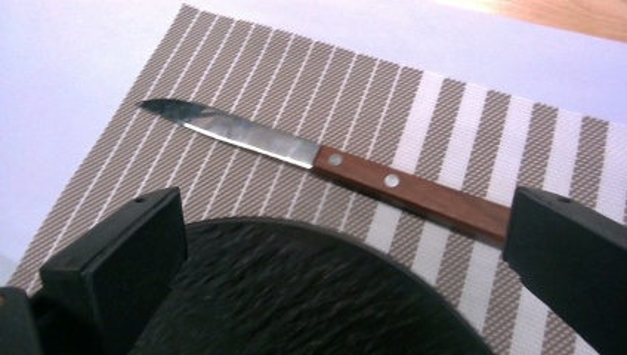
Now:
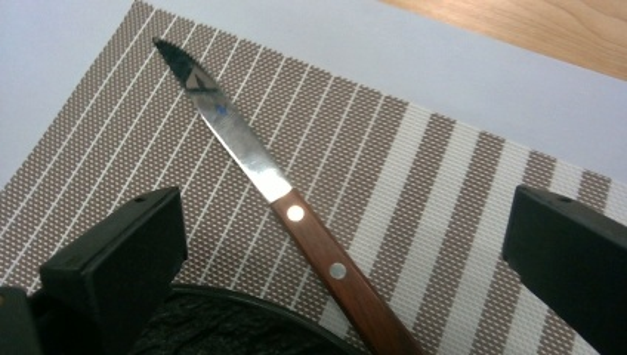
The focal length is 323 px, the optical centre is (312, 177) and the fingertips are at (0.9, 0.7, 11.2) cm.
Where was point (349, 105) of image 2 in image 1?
[372, 77]
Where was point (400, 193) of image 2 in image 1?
[422, 146]
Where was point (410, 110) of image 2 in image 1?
[425, 77]
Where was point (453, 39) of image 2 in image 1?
[458, 17]
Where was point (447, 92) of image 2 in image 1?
[456, 60]
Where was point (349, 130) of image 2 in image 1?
[373, 97]
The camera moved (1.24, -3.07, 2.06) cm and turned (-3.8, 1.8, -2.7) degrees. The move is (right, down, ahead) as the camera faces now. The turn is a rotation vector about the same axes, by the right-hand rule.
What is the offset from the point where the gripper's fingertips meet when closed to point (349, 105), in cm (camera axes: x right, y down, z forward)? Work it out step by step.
Match in image 1: (372, 77)
Lens distortion: small
With the camera's turn undone = (372, 77) rotated by (3.8, -1.8, 2.7) degrees = (368, 56)
Parallax in y = 56 - 105 = -49 px
Pixels from centre = 56 - 177 = -121 px
Depth = (focal length * move down - pixels from centre * move ahead) / parallax = (323 * (-3.07) - (-121) * 2.06) / (-49) = (-991.61 - (-249.26)) / (-49) = -742.35 / (-49) = 15.2 cm
Right of the camera = (x - centre x) * depth / focal length = (349 - 312) * 15.2 / 323 = 1.7 cm
Down from the camera = (y - centre y) * depth / focal length = (105 - 177) * 15.2 / 323 = -3.4 cm
Offset = (right, down, depth) - fingertips = (1.7, -3.4, 15.2) - (0.9, 0.7, 11.2) = (0.8, -4.1, 4.0) cm
Would closing now pinch that exact spot? no
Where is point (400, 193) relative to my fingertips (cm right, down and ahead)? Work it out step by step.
Match in image 1: (422, 146)
Lens distortion: small
With the camera's turn undone = (422, 146) rotated by (3.8, -1.8, 2.7) degrees = (413, 130)
Parallax in y = 130 - 193 = -63 px
Pixels from centre = 130 - 177 = -47 px
Depth = (focal length * move down - pixels from centre * move ahead) / parallax = (323 * (-3.07) - (-47) * 2.06) / (-63) = (-991.61 - (-96.82)) / (-63) = -894.79 / (-63) = 14.2 cm
Right of the camera = (x - centre x) * depth / focal length = (400 - 312) * 14.2 / 323 = 3.9 cm
Down from the camera = (y - centre y) * depth / focal length = (193 - 177) * 14.2 / 323 = 0.7 cm
Offset = (right, down, depth) - fingertips = (3.9, 0.7, 14.2) - (0.9, 0.7, 11.2) = (3.0, 0.0, 3.0) cm
Would closing now pinch that exact spot? no
